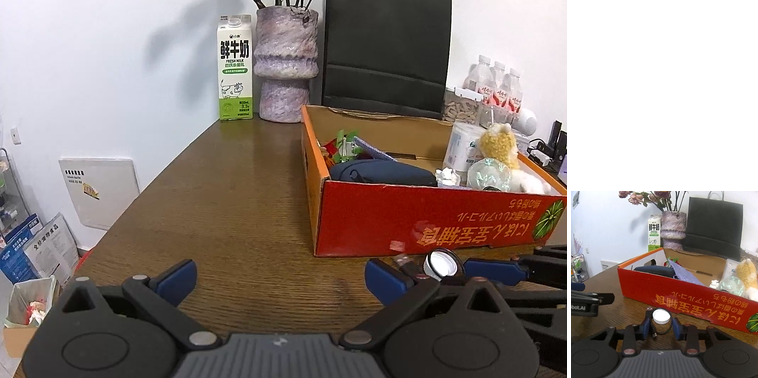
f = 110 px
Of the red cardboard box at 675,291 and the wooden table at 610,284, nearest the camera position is the red cardboard box.
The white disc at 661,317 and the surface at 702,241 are 41.2 cm apart.
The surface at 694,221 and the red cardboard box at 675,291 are 41.4 cm apart.
